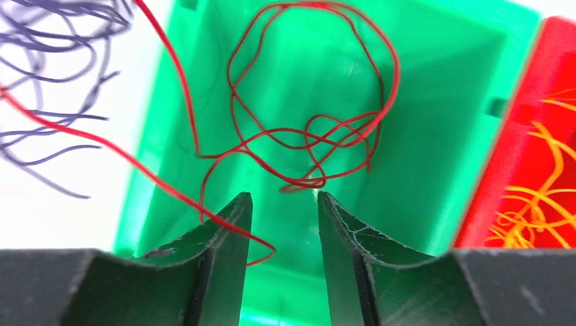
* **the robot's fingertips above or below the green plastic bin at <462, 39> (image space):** below
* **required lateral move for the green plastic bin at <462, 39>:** right
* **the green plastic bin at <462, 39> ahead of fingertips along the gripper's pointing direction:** 3.0 cm
